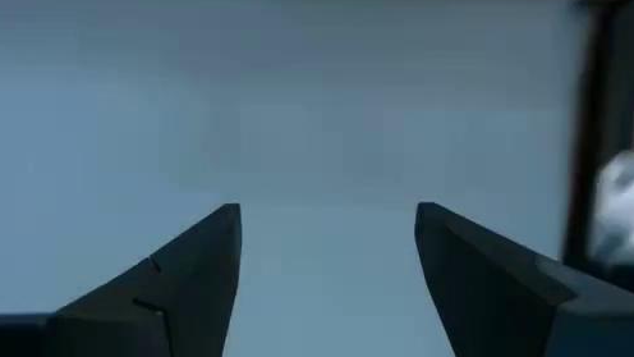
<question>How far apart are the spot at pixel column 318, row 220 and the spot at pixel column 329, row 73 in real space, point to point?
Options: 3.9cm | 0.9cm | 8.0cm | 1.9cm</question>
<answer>8.0cm</answer>
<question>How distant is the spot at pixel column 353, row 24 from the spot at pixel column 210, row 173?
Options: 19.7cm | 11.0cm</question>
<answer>11.0cm</answer>
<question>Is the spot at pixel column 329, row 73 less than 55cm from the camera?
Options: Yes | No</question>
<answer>Yes</answer>
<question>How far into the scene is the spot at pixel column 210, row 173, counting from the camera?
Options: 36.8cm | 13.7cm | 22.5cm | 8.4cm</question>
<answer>22.5cm</answer>
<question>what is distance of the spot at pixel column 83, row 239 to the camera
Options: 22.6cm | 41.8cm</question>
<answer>22.6cm</answer>
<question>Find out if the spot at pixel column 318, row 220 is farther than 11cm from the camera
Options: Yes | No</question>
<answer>Yes</answer>
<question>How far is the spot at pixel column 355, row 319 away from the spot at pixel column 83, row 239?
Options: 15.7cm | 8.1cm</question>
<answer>15.7cm</answer>
